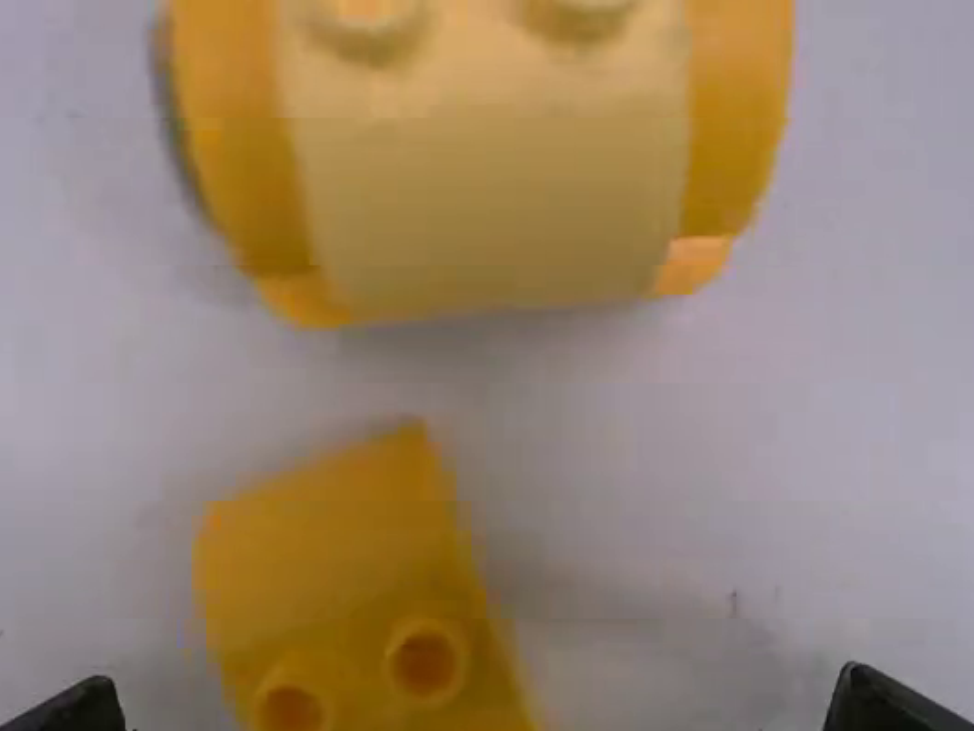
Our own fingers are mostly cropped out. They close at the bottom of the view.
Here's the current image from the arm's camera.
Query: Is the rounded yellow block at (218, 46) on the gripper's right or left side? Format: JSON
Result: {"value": "left"}
